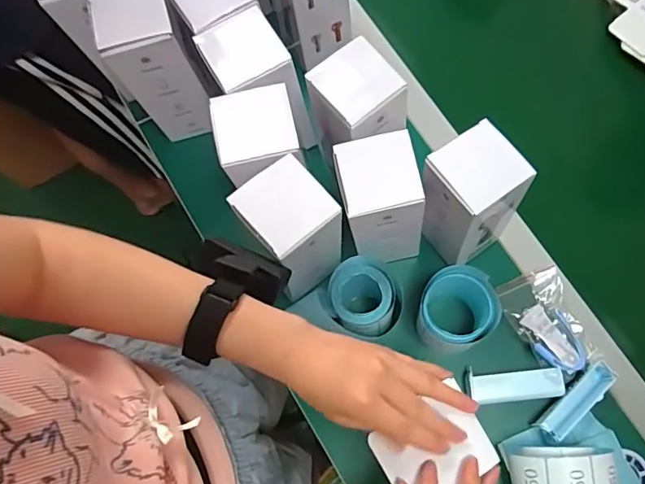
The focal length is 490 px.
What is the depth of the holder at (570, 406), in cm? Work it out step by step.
Edges: (609, 367), (545, 435)
Real span ≈ 10.1 cm
Span in the image = sqrt((609 - 545)^2 + (435 - 367)^2) = 93 px
Distance from the camera = focal length * real span / span in the image = 490 * 10.1 / 93 = 53.2 cm
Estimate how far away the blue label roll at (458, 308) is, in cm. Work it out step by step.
Edges: (457, 265), (457, 352)
Real span ≈ 9.2 cm
Span in the image = 352 - 265 = 87 px
Distance from the camera = focal length * real span / span in the image = 490 * 9.2 / 87 = 51.8 cm
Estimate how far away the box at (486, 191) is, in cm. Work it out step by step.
Edges: (423, 235), (521, 154)
Real span ≈ 13.1 cm
Span in the image = sqrt((521 - 423)^2 + (235 - 154)^2) = 127 px
Distance from the camera = focal length * real span / span in the image = 490 * 13.1 / 127 = 50.5 cm
